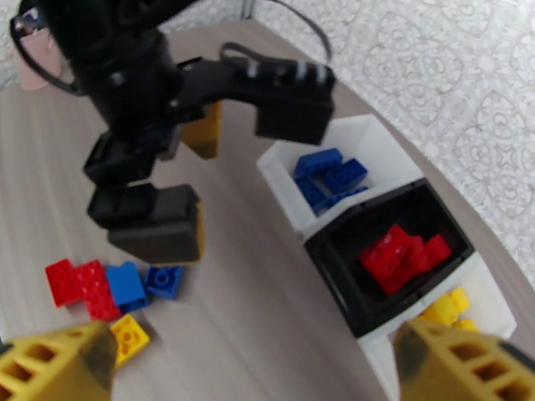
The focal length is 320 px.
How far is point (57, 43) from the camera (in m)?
0.127
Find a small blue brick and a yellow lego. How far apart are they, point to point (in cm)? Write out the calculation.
Small blue brick: at (317, 163), depth ≈ 41.1 cm
Yellow lego: at (131, 337), depth ≈ 25.9 cm
Offset in the image plane ≈ 26.2 cm
Depth offset = 41.1 - 25.9 = 15.2 cm
Distance = √(offset in the image plane² + depth offset²) = √(26.2² + 15.2²) = 30.3 cm
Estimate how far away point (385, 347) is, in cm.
26.5
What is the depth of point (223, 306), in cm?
31.1
